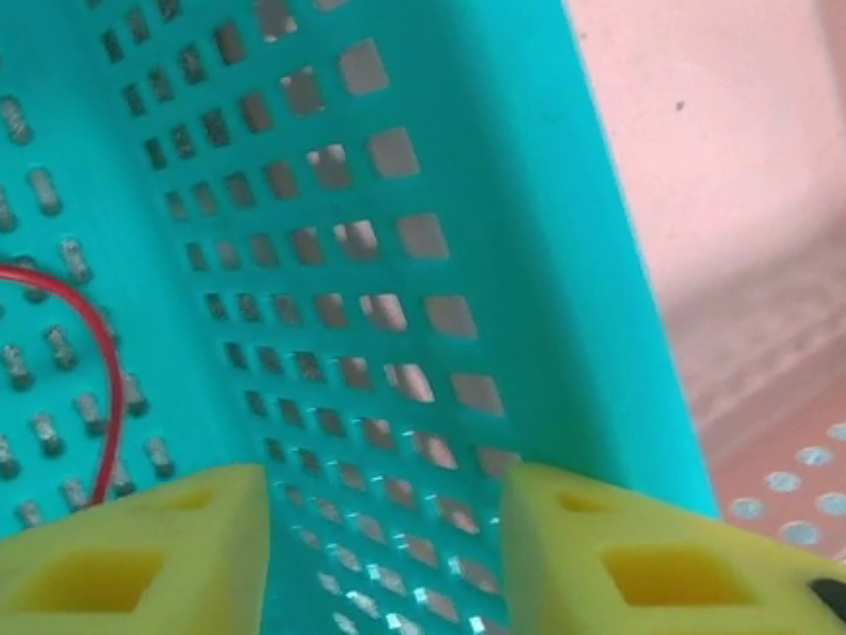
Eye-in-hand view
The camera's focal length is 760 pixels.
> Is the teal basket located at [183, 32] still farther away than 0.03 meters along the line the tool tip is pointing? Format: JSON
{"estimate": true}
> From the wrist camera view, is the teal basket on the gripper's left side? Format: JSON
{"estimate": true}
